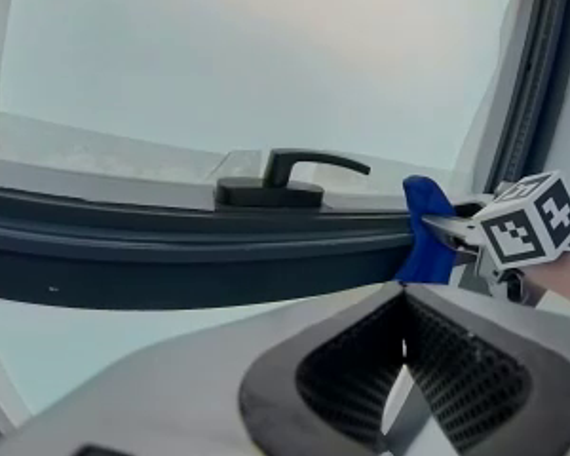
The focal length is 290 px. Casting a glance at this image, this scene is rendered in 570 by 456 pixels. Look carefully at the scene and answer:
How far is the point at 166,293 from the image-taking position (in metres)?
0.30

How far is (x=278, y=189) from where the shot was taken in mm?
316

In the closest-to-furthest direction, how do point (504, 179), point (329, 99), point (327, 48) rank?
point (327, 48), point (329, 99), point (504, 179)

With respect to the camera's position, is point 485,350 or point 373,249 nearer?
point 485,350

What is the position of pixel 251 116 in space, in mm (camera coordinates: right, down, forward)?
(-40, -115, 304)

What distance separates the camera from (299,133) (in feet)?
1.07

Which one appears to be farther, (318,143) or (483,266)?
(318,143)

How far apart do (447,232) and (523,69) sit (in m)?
0.34

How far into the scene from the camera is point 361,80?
1.014 ft

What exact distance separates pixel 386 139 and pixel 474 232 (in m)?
0.17

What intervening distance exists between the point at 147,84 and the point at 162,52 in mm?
34

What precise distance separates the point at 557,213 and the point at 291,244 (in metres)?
0.26

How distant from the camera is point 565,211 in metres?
0.18

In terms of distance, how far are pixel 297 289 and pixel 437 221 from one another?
0.19 m

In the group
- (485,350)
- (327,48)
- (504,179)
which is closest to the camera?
(485,350)

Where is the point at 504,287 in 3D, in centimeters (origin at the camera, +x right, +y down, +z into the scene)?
(24.0, 8.6, 27.4)

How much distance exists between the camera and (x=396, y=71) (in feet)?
1.02

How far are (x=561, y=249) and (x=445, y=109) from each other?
0.28 meters

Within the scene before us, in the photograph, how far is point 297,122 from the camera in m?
0.32

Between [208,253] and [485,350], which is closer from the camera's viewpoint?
[485,350]

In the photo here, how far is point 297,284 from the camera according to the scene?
1.124ft

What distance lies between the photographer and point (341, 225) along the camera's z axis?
0.34 m

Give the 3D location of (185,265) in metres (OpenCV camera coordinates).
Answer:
(-0.092, 0.035, 0.287)
